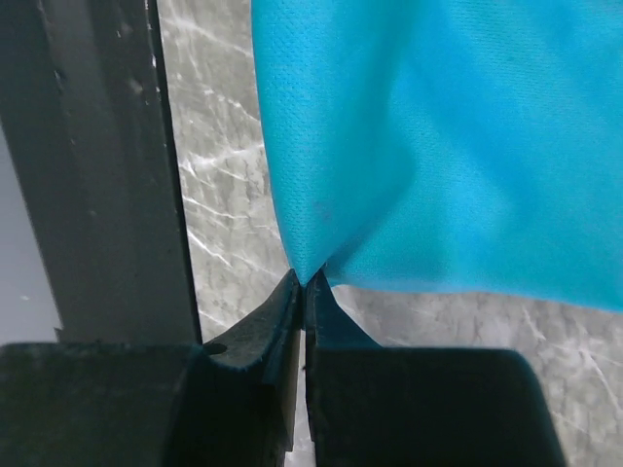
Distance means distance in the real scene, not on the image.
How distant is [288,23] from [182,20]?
10.1 centimetres

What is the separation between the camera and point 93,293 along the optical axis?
26.2 cm

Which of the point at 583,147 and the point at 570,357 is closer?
the point at 583,147

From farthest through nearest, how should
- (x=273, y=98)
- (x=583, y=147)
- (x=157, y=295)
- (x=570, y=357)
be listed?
(x=157, y=295) → (x=570, y=357) → (x=583, y=147) → (x=273, y=98)

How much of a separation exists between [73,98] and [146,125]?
0.047 meters

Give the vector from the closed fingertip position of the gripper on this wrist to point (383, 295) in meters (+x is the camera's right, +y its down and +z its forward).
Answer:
(0.039, 0.015, 0.052)

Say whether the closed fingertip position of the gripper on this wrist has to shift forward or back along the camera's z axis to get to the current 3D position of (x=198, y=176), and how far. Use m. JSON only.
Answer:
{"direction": "forward", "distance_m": 0.060}

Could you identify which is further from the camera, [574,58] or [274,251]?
[274,251]

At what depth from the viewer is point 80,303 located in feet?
0.883

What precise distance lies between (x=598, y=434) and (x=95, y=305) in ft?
1.019

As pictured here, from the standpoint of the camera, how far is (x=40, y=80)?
212 mm

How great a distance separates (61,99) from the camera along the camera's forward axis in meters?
0.213

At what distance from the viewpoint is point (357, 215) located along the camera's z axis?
14.2cm

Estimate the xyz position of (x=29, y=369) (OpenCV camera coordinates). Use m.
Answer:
(-0.025, 0.012, 0.033)

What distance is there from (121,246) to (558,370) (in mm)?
255

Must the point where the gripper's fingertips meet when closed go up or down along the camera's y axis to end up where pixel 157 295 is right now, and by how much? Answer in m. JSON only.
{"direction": "down", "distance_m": 0.023}

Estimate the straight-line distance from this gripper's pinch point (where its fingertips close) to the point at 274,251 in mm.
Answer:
65

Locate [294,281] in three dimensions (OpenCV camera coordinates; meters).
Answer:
(-0.008, 0.017, 0.129)

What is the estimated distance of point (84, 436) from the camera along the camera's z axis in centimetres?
3.0

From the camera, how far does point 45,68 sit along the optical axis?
209 mm

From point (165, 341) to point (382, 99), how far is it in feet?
0.699

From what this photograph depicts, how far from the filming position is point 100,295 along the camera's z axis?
260 mm

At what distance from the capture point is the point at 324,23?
0.366 ft

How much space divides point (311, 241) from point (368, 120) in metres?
0.048

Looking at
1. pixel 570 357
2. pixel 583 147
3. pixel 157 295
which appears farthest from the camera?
pixel 157 295

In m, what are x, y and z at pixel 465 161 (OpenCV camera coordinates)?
(0.058, -0.028, 0.152)

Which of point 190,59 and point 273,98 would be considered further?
point 190,59
